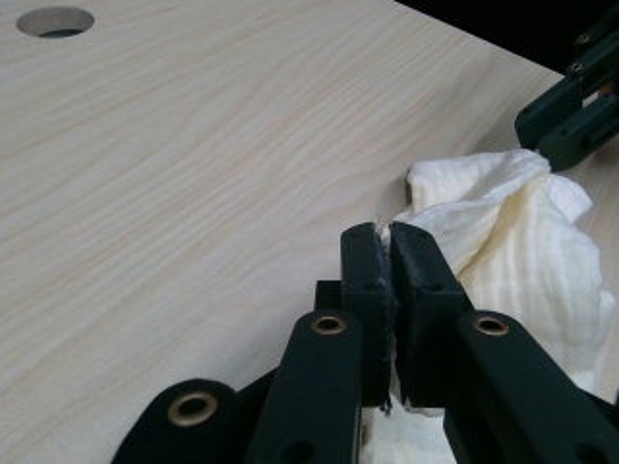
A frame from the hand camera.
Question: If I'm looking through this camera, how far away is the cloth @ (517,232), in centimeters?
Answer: It's 16.4 centimeters away.

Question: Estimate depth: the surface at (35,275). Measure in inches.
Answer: I'd estimate 7.5 inches.

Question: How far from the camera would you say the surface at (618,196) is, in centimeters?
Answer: I'd say 24.9 centimeters.

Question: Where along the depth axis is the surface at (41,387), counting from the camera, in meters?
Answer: Around 0.162 meters.

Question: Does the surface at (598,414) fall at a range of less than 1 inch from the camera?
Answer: no

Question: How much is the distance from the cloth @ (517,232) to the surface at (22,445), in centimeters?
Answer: 19.5 centimeters

